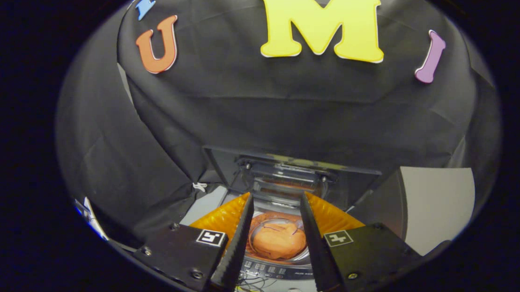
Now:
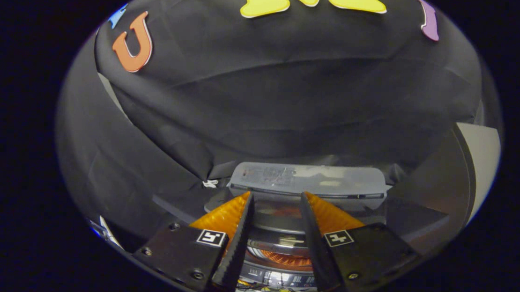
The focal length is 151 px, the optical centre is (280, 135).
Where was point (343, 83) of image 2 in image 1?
[330, 120]
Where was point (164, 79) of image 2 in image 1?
[180, 88]
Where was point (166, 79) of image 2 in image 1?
[182, 88]
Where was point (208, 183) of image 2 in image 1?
[198, 185]
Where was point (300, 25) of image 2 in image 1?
[305, 69]
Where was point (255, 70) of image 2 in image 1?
[261, 100]
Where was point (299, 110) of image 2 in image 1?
[291, 136]
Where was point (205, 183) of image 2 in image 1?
[195, 184]
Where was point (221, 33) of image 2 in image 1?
[240, 63]
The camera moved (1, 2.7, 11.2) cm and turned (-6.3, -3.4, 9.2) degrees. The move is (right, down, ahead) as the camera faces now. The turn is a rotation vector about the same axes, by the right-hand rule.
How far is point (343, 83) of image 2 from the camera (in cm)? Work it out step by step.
Same point in image 1: (330, 120)
Lens distortion: too large to triangulate
Depth: about 41.3 cm
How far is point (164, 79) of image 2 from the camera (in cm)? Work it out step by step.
Same point in image 1: (180, 88)
Lens distortion: too large to triangulate
Depth: about 42.1 cm
